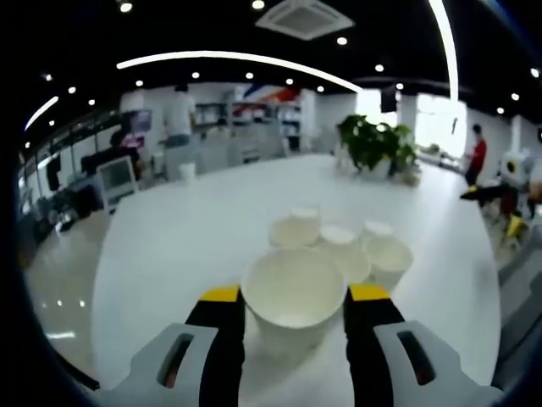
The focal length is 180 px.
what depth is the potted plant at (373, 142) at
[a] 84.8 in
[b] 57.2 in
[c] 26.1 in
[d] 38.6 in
[c] 26.1 in
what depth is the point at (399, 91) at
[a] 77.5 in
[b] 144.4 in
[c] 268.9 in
[b] 144.4 in
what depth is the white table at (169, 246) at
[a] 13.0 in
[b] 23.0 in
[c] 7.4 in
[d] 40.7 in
[a] 13.0 in
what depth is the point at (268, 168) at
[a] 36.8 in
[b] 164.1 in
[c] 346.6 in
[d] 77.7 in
[a] 36.8 in
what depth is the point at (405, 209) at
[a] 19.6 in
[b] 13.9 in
[a] 19.6 in
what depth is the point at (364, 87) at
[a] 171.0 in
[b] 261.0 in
[a] 171.0 in
